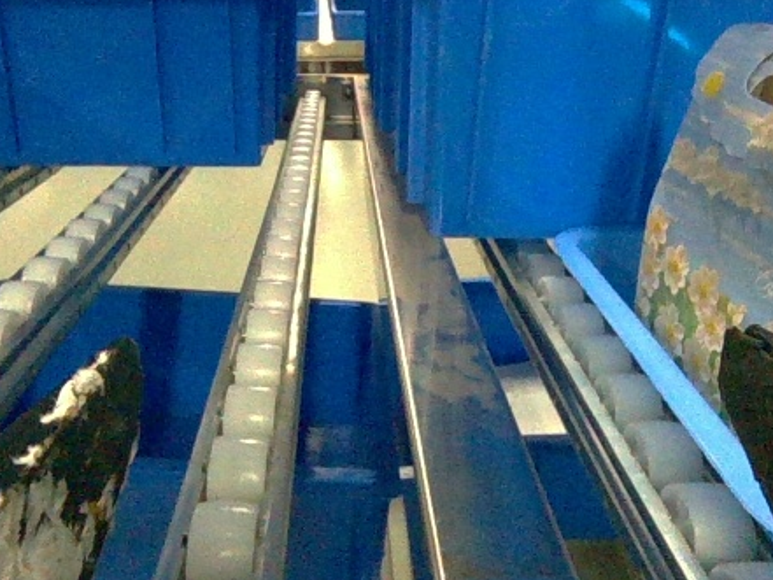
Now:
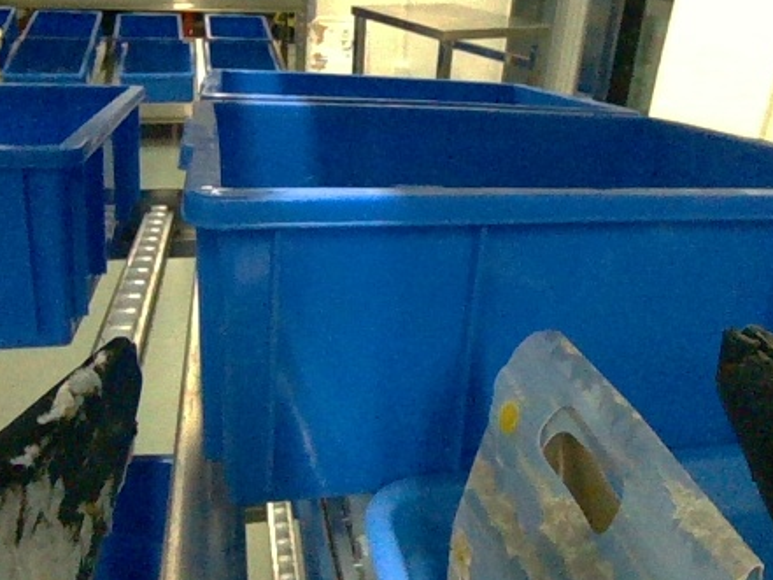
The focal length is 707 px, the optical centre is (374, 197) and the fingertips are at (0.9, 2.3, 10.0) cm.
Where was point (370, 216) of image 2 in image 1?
out of view
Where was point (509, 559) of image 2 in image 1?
[710, 199]
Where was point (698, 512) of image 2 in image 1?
out of view
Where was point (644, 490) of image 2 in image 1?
out of view
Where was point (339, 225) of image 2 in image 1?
out of view
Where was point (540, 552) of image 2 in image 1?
[746, 169]
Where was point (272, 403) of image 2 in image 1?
[478, 135]
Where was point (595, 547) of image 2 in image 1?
out of view
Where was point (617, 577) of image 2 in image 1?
out of view
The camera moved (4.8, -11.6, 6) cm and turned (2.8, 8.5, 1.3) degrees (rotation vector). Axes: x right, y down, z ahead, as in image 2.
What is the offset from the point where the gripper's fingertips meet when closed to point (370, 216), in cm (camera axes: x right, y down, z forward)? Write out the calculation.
Match in image 1: out of view, so can't triangulate
Depth by eye ≈ 32.3 cm
Right of the camera = (x - centre x) * depth / focal length = (370 - 374) * 32.3 / 707 = -0.2 cm
Down from the camera = (y - centre y) * depth / focal length = (216 - 197) * 32.3 / 707 = 0.9 cm
Offset = (right, down, depth) - fingertips = (-0.2, 0.9, 32.3) - (0.9, 2.3, 10.0) = (-1.1, -1.4, 22.3) cm
Between the fingers? no
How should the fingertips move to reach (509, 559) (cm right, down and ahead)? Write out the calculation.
Match in image 1: (710, 199)
Lens distortion: small
Corrected for the turn = (710, 199) rotated by (-2.8, -8.5, -1.3) degrees = (590, 226)
Shift in y = 226 - 559 = -333 px
Pixels from centre = 226 - 197 = 29 px
Depth = (focal length * move down - pixels from centre * move ahead) / shift = (707 * (-11.6) - 29 * 6) / (-333) = (-8201.2 - 174) / (-333) = -8375.2 / (-333) = 25.2 cm
Right of the camera ≈ 4.9 cm
Down from the camera ≈ 13.2 cm
Offset = (right, down, depth) - fingertips = (4.9, 13.2, 25.2) - (0.9, 2.3, 10.0) = (4.0, 10.9, 15.2) cm
Between the fingers? no
